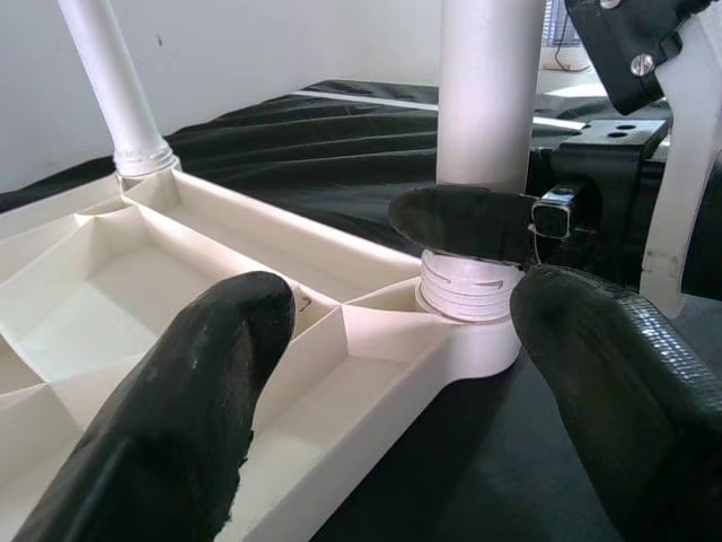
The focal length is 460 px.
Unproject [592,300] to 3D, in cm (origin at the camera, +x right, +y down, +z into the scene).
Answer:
(3.6, 0.5, 7.4)

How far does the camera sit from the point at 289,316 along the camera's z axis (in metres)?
0.097

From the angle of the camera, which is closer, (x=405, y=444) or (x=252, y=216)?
(x=405, y=444)

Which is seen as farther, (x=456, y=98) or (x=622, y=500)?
(x=456, y=98)

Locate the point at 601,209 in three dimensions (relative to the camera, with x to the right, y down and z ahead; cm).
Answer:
(7.7, -2.1, 15.2)

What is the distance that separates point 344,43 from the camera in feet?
2.788

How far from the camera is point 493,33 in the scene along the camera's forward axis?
0.156m

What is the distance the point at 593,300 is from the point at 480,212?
0.097 metres

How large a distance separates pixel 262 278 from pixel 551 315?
5.6cm

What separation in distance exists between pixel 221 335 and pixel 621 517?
65mm

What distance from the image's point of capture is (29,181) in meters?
0.514

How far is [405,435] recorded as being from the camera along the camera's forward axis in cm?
21.4

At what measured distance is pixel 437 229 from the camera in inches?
7.25

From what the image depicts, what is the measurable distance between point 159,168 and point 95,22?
102 mm

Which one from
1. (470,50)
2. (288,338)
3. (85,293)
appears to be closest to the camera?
(288,338)

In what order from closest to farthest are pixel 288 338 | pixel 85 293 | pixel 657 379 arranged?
pixel 657 379 < pixel 288 338 < pixel 85 293

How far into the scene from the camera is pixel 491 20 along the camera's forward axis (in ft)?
0.509

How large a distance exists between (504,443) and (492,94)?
0.148 m

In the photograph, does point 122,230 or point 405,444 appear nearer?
point 405,444

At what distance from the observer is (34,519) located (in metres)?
0.054

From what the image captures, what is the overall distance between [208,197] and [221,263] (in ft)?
0.339

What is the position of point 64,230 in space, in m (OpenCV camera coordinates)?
(-0.205, -0.028, 0.310)

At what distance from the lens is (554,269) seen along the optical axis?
8.9 centimetres
